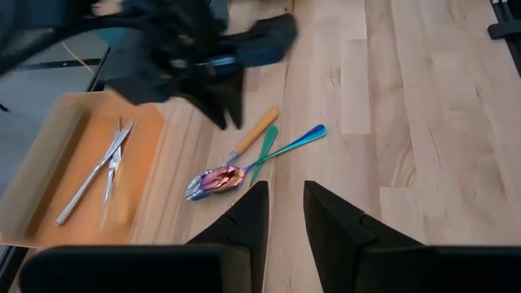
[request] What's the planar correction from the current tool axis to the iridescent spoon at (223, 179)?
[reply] left 6.6 cm; down 11.2 cm
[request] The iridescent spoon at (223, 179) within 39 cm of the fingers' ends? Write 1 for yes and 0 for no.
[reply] 1
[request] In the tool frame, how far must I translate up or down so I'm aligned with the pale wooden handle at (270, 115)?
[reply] down 3.9 cm
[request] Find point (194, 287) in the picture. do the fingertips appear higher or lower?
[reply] higher
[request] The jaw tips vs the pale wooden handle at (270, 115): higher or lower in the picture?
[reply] lower
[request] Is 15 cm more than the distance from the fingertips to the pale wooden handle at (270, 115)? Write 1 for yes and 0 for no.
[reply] 0
